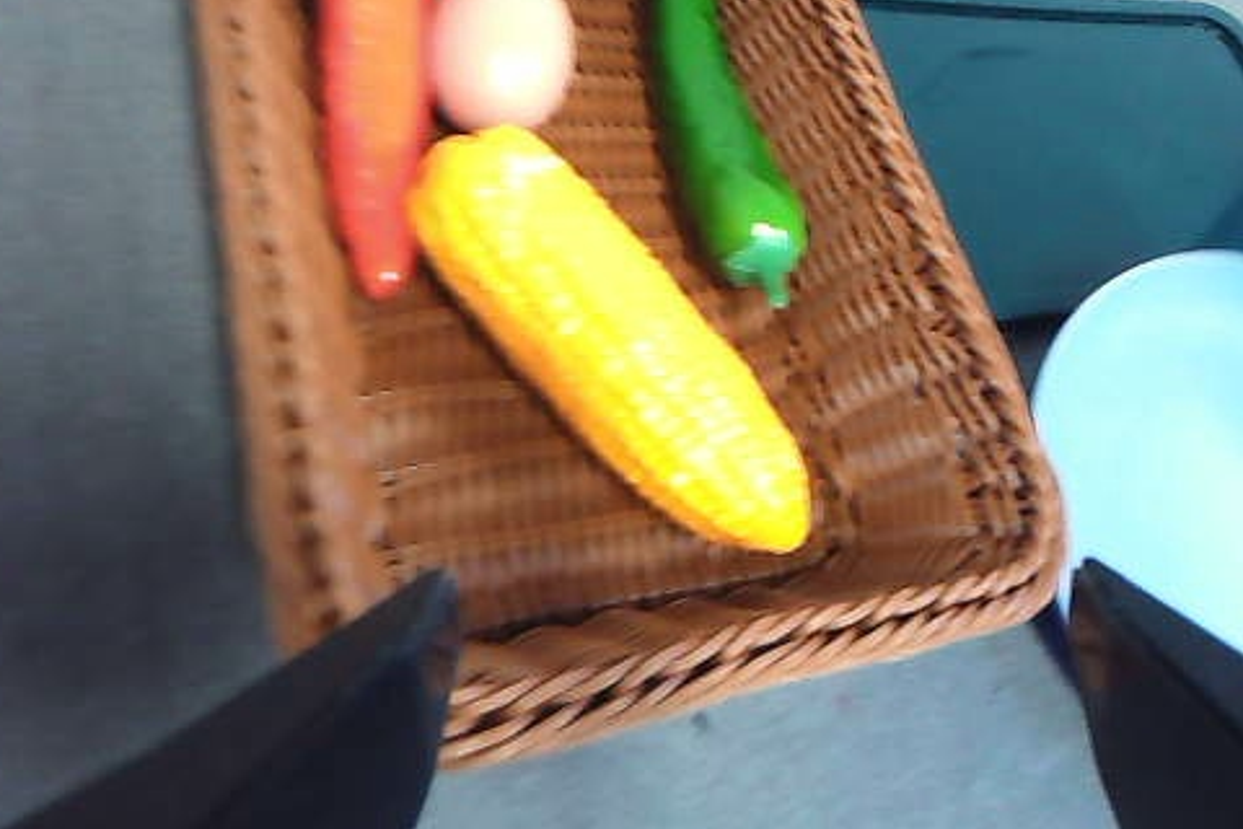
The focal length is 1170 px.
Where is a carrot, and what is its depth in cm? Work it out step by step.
Position in the image: (374, 14)
Endpoints: (317, 51), (431, 51)
Size in pixels = 431 - 317 = 114 px
Real size ~ 3.0 cm
Distance = focal length * real size / size in pixels = 1170 * 3.0 / 114 = 30.8 cm
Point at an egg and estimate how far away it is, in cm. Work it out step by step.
Position in the image: (503, 45)
Endpoints: (431, 47), (576, 47)
Size in pixels = 576 - 431 = 145 px
Real size ~ 4.2 cm
Distance = focal length * real size / size in pixels = 1170 * 4.2 / 145 = 33.9 cm
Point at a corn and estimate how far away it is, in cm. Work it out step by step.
Position in the image: (607, 338)
Endpoints: (433, 146), (798, 545)
Size in pixels = sqrt((798 - 433)**2 + (545 - 146)**2) = 541 px
Real size ~ 14.1 cm
Distance = focal length * real size / size in pixels = 1170 * 14.1 / 541 = 30.5 cm
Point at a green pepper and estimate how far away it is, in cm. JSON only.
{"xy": [710, 120], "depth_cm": 37.3}
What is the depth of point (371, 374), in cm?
31.2
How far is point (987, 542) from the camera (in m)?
0.317
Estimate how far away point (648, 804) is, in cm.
29.8
